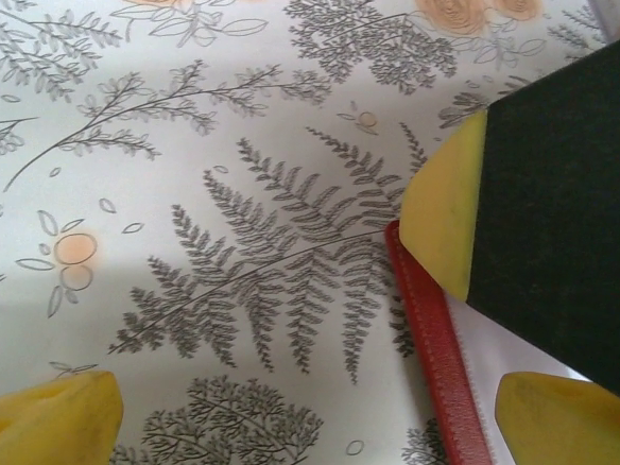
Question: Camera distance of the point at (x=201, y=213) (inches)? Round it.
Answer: around 6 in

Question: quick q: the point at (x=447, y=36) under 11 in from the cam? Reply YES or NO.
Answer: YES

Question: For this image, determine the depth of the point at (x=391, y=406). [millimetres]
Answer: around 148 mm

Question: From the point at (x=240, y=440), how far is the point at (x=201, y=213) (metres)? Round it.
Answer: around 0.08 m

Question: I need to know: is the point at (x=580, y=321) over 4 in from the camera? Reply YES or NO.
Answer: NO

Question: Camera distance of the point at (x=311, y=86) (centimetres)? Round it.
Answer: around 18 cm

